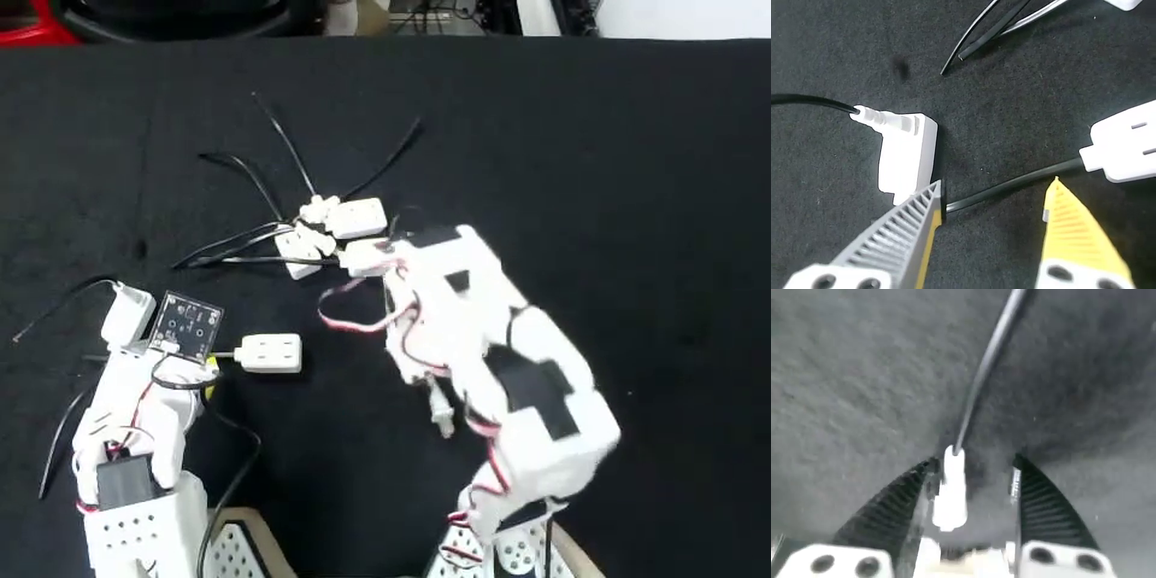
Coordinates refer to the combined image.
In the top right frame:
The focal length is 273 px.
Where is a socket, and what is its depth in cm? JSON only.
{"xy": [1126, 147], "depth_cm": 11.8}
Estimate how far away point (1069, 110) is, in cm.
14.9
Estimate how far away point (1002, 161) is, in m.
0.156
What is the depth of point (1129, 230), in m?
0.125
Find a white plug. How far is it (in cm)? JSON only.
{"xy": [906, 159], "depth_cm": 16.0}
